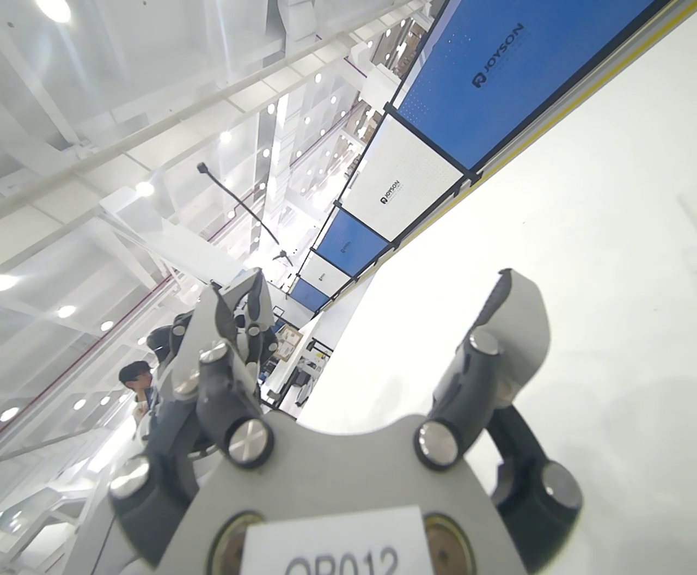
Determine whether the spot at pixel <477, 13> or the spot at pixel <227, 56> is closer to the camera.
the spot at pixel <477, 13>

How much extra distance from the camera does the spot at pixel <115, 234> have compared with the spot at pixel <363, 283>?
about 2.23 m

The spot at pixel <575, 98> is how far from the camera?
about 1.70 m

If I'm looking through this camera, how far away is the spot at pixel <87, 418>?
about 7.48 m

Estimate depth: the spot at pixel <74, 426>.
about 7.23 m

How much distance lies between the spot at pixel <227, 56> and the spot at pixel <87, 418>, point to point?
about 11.56 m

